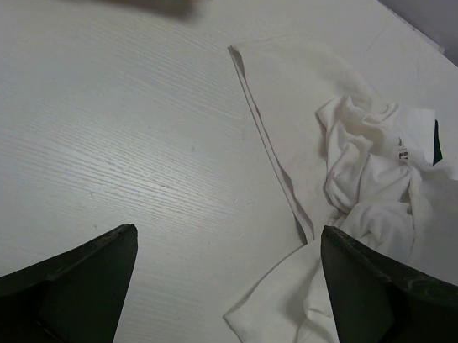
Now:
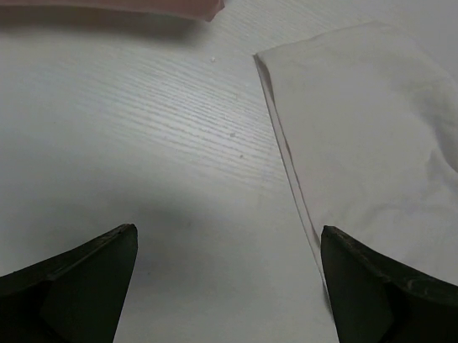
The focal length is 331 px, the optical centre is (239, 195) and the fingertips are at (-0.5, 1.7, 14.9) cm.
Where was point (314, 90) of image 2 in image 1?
[271, 73]
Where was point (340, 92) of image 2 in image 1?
[288, 76]
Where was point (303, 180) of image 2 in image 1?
[270, 135]
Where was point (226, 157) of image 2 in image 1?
[215, 102]
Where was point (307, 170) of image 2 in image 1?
[271, 126]
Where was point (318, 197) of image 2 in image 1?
[283, 148]
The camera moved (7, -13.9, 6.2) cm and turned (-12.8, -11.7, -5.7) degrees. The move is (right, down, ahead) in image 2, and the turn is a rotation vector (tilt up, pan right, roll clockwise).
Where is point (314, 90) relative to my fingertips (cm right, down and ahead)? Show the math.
Match in image 1: (271, 73)
Lens distortion: small
With the camera's turn undone = (271, 73) rotated by (12.8, 11.7, 5.7) degrees = (369, -21)
Shift in y = -21 − 90 = -111 px
Pixels from centre = -21 − 195 = -216 px
Depth = (focal length × move down − pixels from centre × move ahead) / shift = (331 × (-13.9) − (-216) × 6.2) / (-111) = (-4600.9 − (-1339.2)) / (-111) = -3261.7 / (-111) = 29.4 cm
Right of the camera = (x − centre x) × depth / focal length = (314 − 239) × 29.4 / 331 = 6.7 cm
Down from the camera = (y − centre y) × depth / focal length = (90 − 195) × 29.4 / 331 = -9.3 cm
From the fingertips = (right, down, depth) − fingertips = (6.7, -9.3, 29.4) − (-0.5, 1.7, 14.9) = (7.2, -11.0, 14.5) cm
Is that point where the fingertips would close? no
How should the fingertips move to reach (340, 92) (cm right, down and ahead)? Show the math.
Match in image 1: (288, 76)
Lens distortion: small
With the camera's turn undone = (288, 76) rotated by (12.8, 11.7, 5.7) degrees = (389, -17)
Shift in y = -17 − 92 = -109 px
Pixels from centre = -17 − 195 = -212 px
Depth = (focal length × move down − pixels from centre × move ahead) / shift = (331 × (-13.9) − (-212) × 6.2) / (-109) = (-4600.9 − (-1314.4)) / (-109) = -3286.5 / (-109) = 30.2 cm
Right of the camera = (x − centre x) × depth / focal length = (340 − 239) × 30.2 / 331 = 9.2 cm
Down from the camera = (y − centre y) × depth / focal length = (92 − 195) × 30.2 / 331 = -9.4 cm
From the fingertips = (right, down, depth) − fingertips = (9.2, -9.4, 30.2) − (-0.5, 1.7, 14.9) = (9.7, -11.1, 15.3) cm
Is that point where the fingertips would close? no
